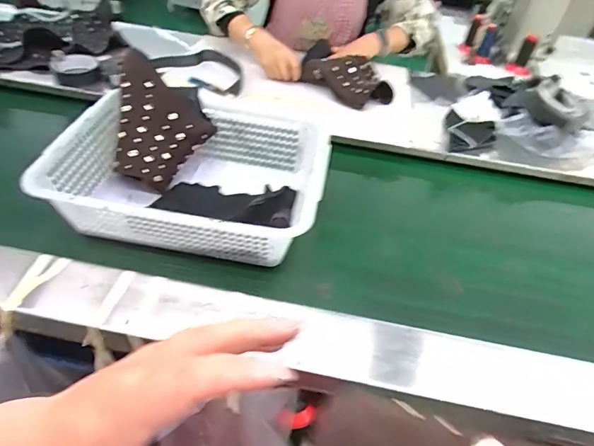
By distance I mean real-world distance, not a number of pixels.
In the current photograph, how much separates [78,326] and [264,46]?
2.374ft

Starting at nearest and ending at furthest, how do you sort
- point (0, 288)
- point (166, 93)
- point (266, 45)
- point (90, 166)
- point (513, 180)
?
point (0, 288)
point (90, 166)
point (166, 93)
point (513, 180)
point (266, 45)

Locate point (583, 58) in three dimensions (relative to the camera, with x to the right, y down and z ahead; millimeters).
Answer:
(839, -481, 1236)

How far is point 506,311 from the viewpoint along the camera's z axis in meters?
0.620

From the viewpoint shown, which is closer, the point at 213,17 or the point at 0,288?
the point at 0,288

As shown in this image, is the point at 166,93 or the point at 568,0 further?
the point at 568,0

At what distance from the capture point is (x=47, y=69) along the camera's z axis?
884mm

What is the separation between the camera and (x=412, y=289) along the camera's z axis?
23.77 inches

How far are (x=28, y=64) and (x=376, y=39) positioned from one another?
0.805 meters

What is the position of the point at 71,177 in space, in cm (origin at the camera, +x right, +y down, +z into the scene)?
(-33.0, -6.7, 61.9)

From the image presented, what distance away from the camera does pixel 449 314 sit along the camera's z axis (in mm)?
597

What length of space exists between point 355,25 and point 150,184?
2.388ft

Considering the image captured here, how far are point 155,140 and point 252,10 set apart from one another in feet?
1.865

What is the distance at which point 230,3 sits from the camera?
101.8 centimetres

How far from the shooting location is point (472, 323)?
0.599 meters

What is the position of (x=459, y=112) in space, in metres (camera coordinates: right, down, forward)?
(0.352, -0.240, 0.917)

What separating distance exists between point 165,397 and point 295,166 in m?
0.610

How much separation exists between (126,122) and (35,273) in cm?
27.4

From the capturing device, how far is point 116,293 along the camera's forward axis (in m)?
0.541

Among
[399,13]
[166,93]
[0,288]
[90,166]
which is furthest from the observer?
[399,13]

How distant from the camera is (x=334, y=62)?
3.112ft

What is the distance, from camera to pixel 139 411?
0.186m
